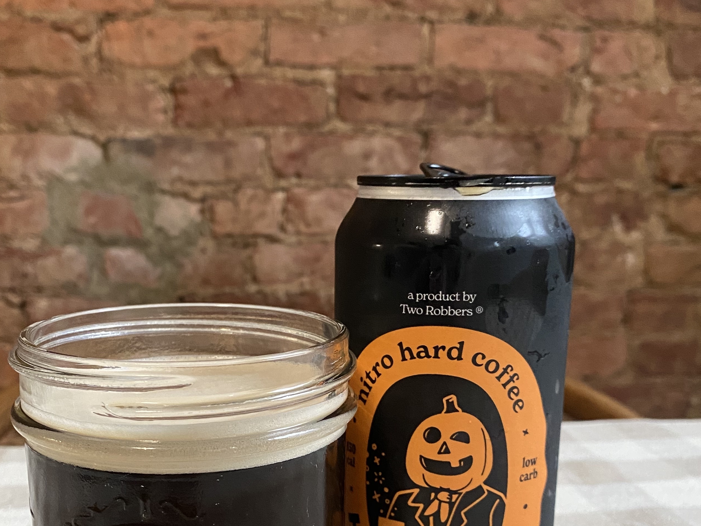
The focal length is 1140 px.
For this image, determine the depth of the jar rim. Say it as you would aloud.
Thirty-four centimetres
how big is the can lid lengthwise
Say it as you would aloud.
Five centimetres
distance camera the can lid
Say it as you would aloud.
Twenty-nine centimetres
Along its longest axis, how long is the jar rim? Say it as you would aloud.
Ten centimetres
